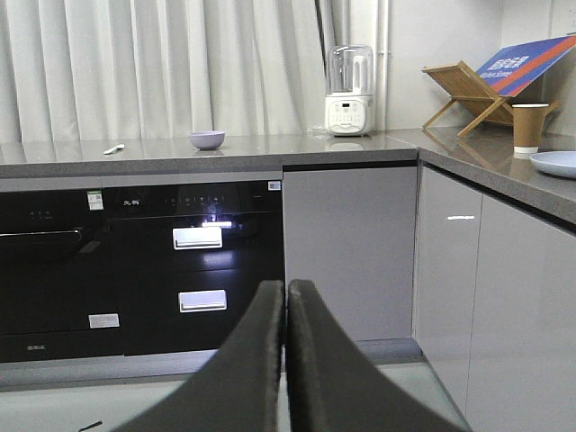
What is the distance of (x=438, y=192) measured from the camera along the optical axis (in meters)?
1.362

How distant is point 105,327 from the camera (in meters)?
1.595

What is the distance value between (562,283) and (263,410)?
0.898m

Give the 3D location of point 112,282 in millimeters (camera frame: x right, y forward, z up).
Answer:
(-601, 1556, -276)

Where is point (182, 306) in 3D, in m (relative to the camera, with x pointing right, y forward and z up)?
(-0.374, 1.598, -0.371)

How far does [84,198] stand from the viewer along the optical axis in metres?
1.473

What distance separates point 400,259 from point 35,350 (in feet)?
4.235

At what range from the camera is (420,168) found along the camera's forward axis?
4.925 ft

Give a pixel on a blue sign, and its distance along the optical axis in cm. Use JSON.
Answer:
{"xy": [526, 61], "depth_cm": 165.5}

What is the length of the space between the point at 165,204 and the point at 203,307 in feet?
1.304

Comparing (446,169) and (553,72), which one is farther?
(553,72)

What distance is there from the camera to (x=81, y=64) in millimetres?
1968

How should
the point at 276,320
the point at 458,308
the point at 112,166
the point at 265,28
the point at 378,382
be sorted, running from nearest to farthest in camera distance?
the point at 378,382 → the point at 276,320 → the point at 458,308 → the point at 112,166 → the point at 265,28

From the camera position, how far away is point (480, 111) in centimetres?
188.2

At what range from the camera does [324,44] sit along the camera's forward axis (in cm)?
198.8

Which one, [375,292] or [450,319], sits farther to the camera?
[375,292]

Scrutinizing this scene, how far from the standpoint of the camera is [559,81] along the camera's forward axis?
1.584 meters

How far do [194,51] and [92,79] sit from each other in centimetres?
47.3

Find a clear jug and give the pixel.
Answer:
(350,90)
